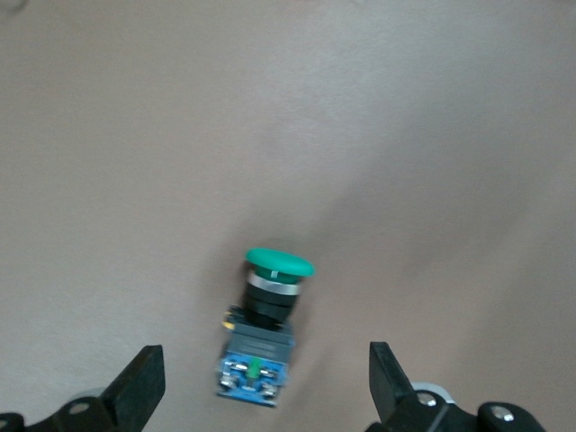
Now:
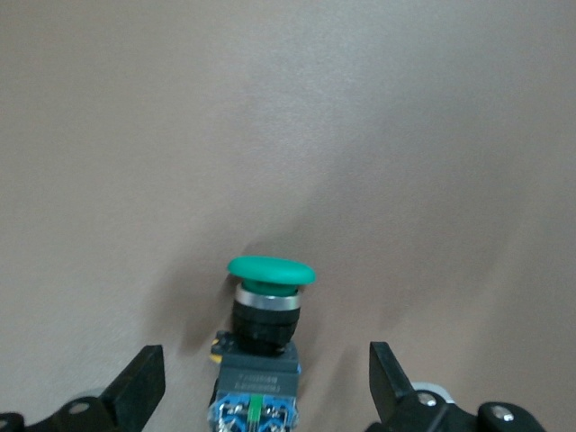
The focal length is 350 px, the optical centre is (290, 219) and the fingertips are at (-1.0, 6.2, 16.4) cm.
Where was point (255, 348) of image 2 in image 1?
[259, 321]
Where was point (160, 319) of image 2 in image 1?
[186, 289]
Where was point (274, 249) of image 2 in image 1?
[283, 245]
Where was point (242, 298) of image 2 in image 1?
[253, 281]
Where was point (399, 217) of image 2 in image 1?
[402, 222]
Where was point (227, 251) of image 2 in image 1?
[246, 242]
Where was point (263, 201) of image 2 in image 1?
[279, 204]
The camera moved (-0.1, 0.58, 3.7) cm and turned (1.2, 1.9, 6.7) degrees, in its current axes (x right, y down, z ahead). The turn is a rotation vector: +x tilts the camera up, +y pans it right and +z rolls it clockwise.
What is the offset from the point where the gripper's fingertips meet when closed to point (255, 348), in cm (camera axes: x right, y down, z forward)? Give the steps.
Same point in image 1: (259, 321)
Lens distortion: small
Corrected for the turn = (259, 321) rotated by (-1.2, -1.9, -6.7) degrees = (260, 333)
Shift in y = 333 - 348 = -15 px
Pixels from centre = 333 - 219 = 114 px
Depth = (focal length × move down - pixels from centre × move ahead) / shift = (350 × 0.58 - 114 × 3.7) / (-15) = (203 - 421.8) / (-15) = -218.8 / (-15) = 14.6 cm
Right of the camera = (x - centre x) × depth / focal length = (255 - 290) × 14.6 / 350 = -1.5 cm
Down from the camera = (y - centre y) × depth / focal length = (348 - 219) × 14.6 / 350 = 5.4 cm
Offset = (right, down, depth) - fingertips = (-1.5, 5.4, 14.6) - (-1.0, 6.2, 16.4) = (-0.5, -0.8, -1.8) cm
Between the fingers? yes
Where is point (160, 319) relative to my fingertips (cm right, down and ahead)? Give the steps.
Same point in image 1: (186, 289)
Lens distortion: small
Corrected for the turn = (186, 289) rotated by (-1.2, -1.9, -6.7) degrees = (182, 310)
Shift in x = 182 - 160 = 22 px
Pixels from centre = 182 - 290 = -108 px
Depth = (focal length × move right - pixels from centre × move ahead) / shift = (350 × (-0.1) - (-108) × 3.7) / 22 = (-35 - (-399.6)) / 22 = 364.6 / 22 = 16.6 cm
Right of the camera = (x - centre x) × depth / focal length = (160 - 290) × 16.6 / 350 = -6.2 cm
Down from the camera = (y - centre y) × depth / focal length = (319 - 219) × 16.6 / 350 = 4.7 cm
Offset = (right, down, depth) - fingertips = (-6.2, 4.7, 16.6) - (-1.0, 6.2, 16.4) = (-5.2, -1.5, 0.2) cm
Between the fingers? no
